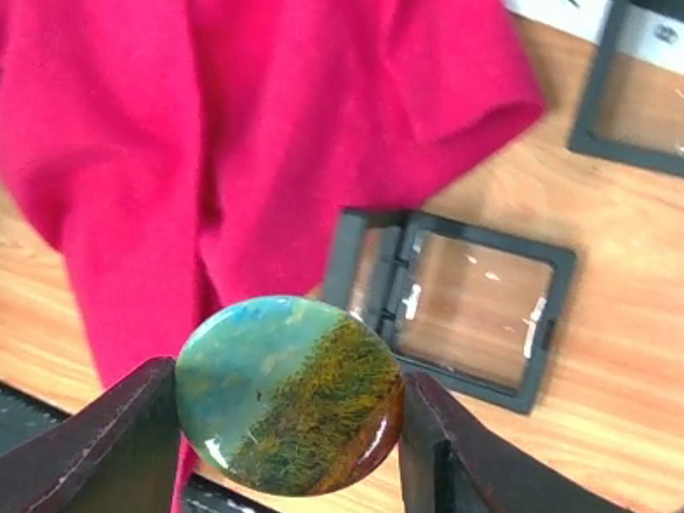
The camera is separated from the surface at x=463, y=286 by 32 cm.
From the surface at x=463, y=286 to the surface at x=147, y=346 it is 15 cm.
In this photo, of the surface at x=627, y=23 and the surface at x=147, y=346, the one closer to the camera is the surface at x=627, y=23.
